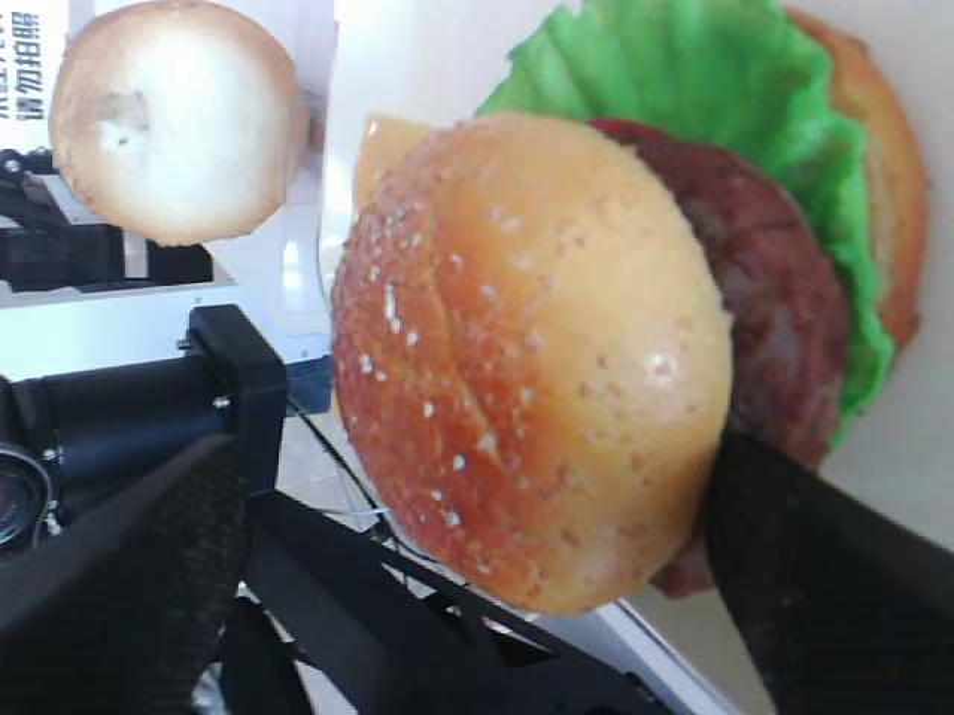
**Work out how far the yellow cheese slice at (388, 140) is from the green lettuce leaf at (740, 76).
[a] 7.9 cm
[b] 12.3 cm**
[a]

